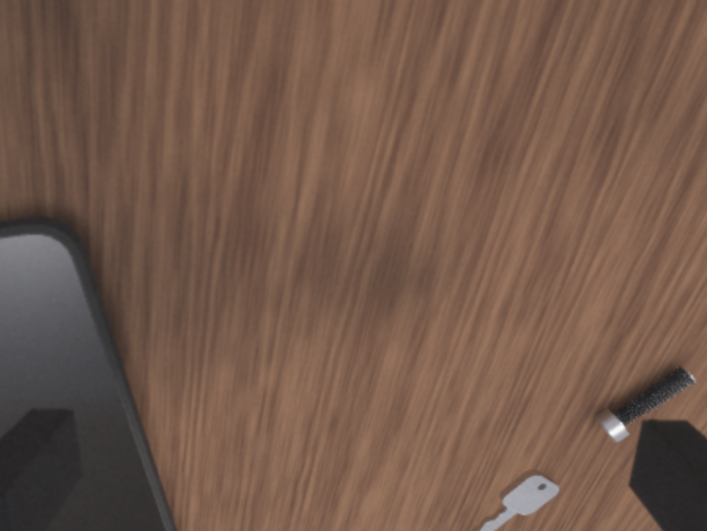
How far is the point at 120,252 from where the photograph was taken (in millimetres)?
153

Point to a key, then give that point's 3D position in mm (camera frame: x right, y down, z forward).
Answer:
[518,500], at (70, 100, 245)

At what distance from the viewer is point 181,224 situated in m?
0.15

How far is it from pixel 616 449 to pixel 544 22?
0.18m

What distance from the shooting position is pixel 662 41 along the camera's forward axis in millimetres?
161

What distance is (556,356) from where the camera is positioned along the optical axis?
212mm

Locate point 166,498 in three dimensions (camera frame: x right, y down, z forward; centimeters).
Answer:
(-6.9, 8.5, 19.9)

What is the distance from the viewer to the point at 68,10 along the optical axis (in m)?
0.12

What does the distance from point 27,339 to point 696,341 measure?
0.23 m

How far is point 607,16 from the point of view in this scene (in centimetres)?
15.4

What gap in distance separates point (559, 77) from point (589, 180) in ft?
0.11

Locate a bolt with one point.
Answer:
[644,402]

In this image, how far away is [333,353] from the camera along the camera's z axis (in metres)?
0.19

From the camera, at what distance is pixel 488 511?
25.0 cm

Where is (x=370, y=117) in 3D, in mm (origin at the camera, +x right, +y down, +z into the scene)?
(4, -39, 152)

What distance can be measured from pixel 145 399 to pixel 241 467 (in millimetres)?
47
